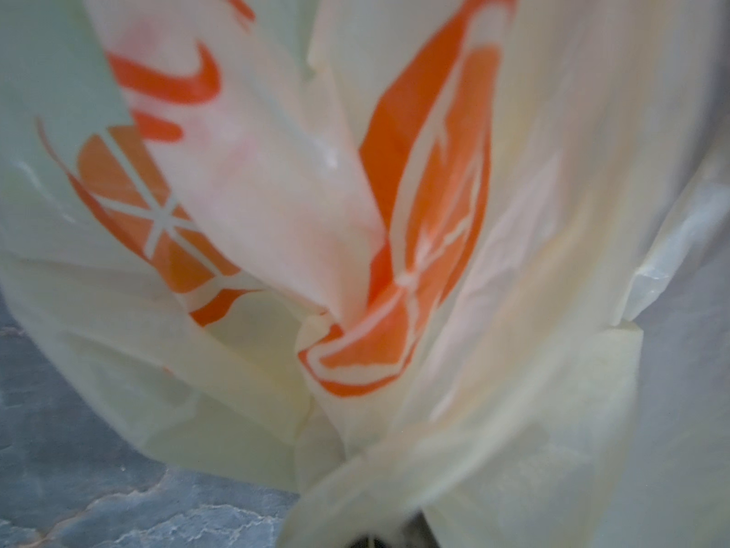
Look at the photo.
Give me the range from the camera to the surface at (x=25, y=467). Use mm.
104 mm
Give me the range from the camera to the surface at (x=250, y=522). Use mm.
123 mm
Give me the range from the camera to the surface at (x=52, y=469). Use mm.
106 mm
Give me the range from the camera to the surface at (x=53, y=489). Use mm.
107 mm
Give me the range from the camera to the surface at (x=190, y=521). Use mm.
118 mm
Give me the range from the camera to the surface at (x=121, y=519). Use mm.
112 mm
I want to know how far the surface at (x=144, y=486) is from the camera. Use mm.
113 mm
